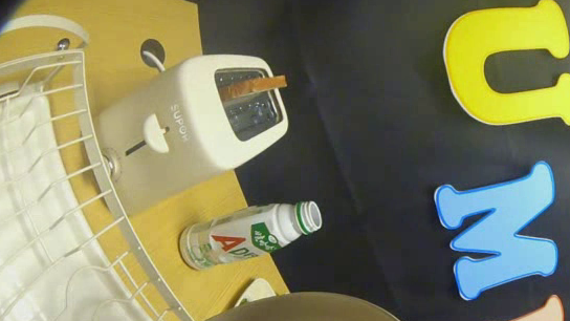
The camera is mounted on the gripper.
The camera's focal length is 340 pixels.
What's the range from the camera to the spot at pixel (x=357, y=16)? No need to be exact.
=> 63 centimetres.
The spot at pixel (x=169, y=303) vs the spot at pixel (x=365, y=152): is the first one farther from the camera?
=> No.
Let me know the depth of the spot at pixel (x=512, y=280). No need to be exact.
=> 65 centimetres.
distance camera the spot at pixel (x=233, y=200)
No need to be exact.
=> 62 centimetres.
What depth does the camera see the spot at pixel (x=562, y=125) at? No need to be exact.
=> 58 centimetres.
